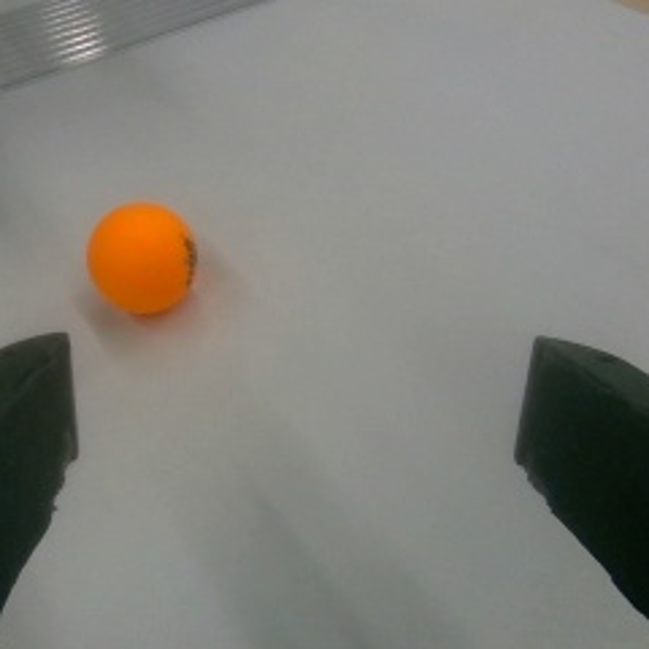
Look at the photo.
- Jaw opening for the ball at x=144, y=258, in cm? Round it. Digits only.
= 4
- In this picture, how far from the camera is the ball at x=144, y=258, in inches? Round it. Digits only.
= 8
